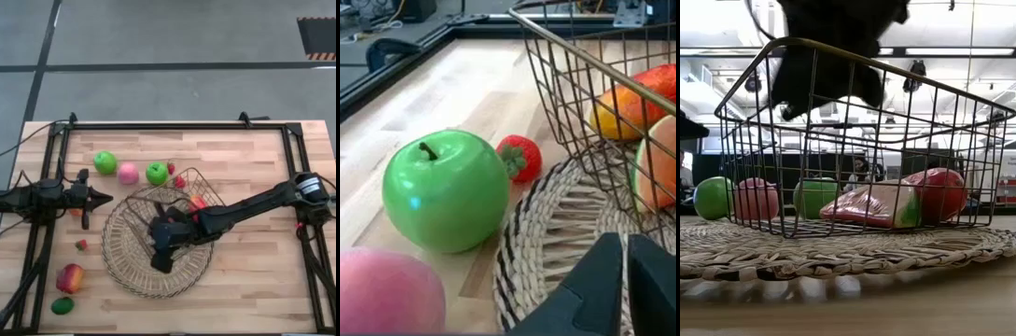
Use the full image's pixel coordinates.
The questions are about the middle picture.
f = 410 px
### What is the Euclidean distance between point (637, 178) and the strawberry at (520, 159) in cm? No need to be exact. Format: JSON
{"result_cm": 10}

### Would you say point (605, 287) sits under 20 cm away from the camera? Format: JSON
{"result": true}

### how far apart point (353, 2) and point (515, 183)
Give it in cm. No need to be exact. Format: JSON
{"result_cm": 383}

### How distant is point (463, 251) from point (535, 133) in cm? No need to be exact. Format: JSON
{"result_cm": 16}

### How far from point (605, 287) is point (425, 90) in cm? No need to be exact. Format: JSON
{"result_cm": 47}

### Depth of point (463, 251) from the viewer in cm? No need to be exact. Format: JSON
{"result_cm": 26}

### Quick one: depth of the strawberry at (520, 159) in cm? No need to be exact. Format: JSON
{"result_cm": 31}

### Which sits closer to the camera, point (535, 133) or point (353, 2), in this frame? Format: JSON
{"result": "point (535, 133)"}

